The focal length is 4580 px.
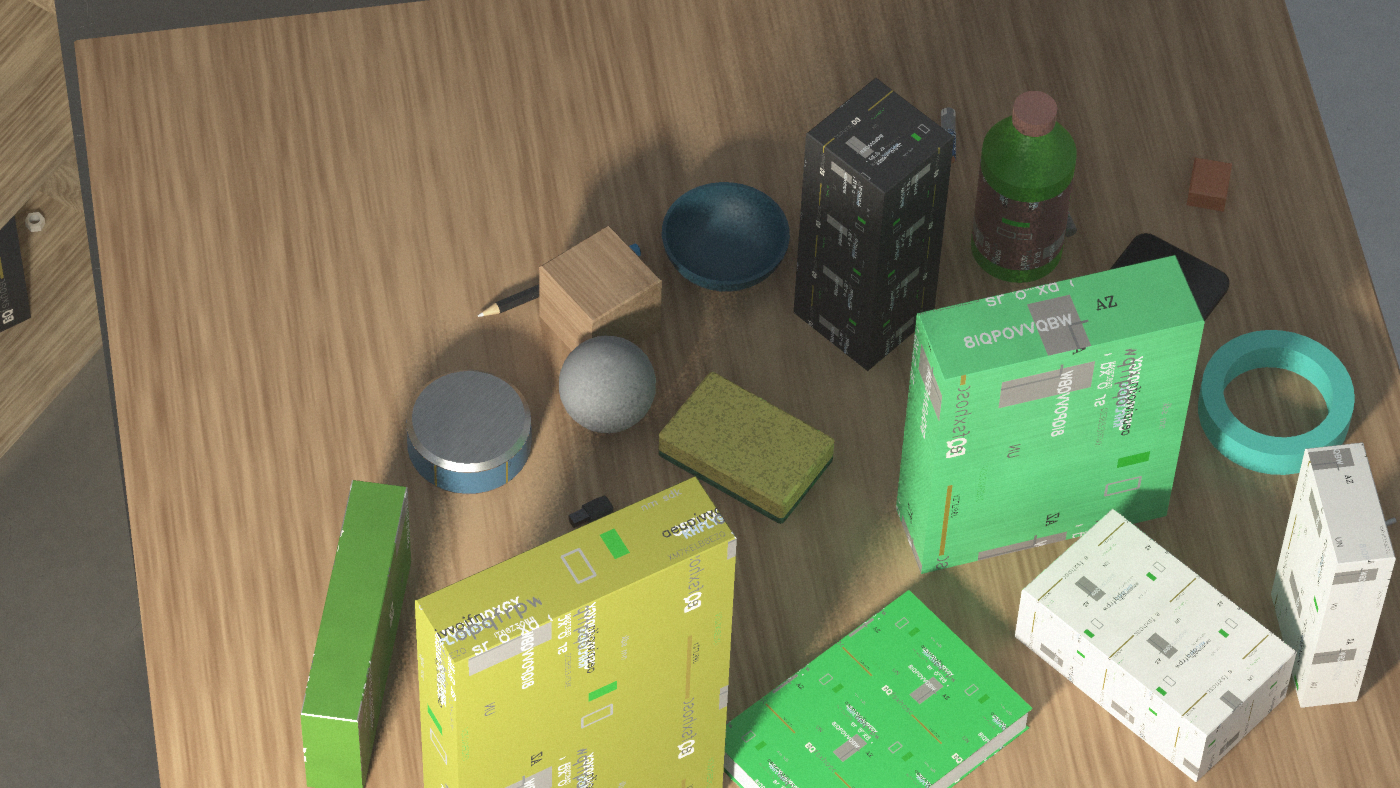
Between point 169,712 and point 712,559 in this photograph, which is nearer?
point 712,559

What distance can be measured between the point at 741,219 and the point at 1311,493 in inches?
20.14

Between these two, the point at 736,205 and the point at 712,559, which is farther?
the point at 736,205

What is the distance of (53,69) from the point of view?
13.142ft

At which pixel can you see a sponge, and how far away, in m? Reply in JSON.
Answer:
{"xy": [746, 447], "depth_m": 3.120}

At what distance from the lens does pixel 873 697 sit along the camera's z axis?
3008mm

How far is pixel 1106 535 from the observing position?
3045 mm

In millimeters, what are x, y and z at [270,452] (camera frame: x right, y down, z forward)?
(-294, 40, 3139)

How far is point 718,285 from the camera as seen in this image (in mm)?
3194

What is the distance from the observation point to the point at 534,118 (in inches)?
130.37

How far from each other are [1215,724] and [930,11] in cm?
66.7

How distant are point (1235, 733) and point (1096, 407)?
23.4cm

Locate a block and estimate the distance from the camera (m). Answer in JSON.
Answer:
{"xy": [1209, 184], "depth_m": 3.269}

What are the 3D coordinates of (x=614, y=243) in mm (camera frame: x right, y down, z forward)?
(-59, -104, 3173)

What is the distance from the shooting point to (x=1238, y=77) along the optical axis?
3349 millimetres

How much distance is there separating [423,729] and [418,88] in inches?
25.99

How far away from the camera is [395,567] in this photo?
300.5cm

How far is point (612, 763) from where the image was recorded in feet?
9.44

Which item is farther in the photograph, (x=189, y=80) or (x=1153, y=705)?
(x=189, y=80)
